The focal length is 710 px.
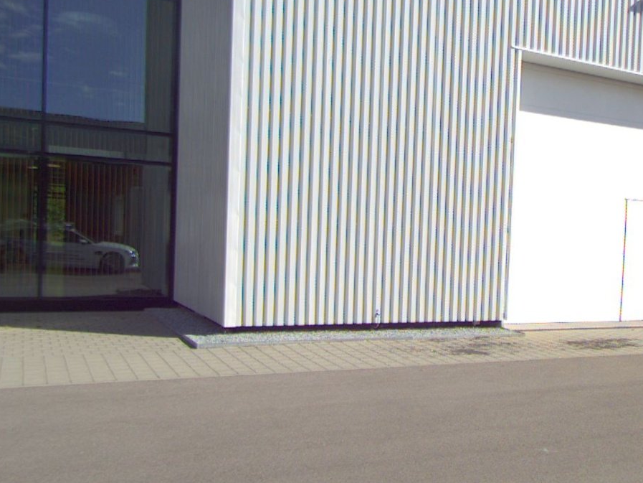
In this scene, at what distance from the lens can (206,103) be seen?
34.7 ft

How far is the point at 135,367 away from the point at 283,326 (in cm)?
287

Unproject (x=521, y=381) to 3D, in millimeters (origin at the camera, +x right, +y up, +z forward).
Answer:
(2139, -1434, 7315)

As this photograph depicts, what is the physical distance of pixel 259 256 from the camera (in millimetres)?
9735

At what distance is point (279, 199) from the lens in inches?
385

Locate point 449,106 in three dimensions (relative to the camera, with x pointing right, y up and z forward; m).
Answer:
(1.98, 1.99, 10.80)

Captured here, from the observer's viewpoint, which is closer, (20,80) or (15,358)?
(15,358)

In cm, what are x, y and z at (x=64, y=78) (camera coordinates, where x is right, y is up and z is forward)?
(-420, 258, 1239)

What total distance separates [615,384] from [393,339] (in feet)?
10.2

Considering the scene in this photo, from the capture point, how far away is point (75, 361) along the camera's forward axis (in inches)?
306

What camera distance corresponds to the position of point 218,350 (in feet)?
27.8

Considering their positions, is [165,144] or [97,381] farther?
[165,144]

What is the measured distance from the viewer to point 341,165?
33.2 feet

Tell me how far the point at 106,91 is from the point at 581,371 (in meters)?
9.17

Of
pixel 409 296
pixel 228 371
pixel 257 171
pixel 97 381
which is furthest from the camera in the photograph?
pixel 409 296

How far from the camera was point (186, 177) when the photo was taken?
11909mm

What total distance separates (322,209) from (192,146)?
265 cm

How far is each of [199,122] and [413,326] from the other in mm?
4371

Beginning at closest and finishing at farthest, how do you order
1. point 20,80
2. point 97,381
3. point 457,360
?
point 97,381
point 457,360
point 20,80

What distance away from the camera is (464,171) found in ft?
35.8

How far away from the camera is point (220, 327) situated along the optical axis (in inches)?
383

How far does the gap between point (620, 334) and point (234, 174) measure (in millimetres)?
6304
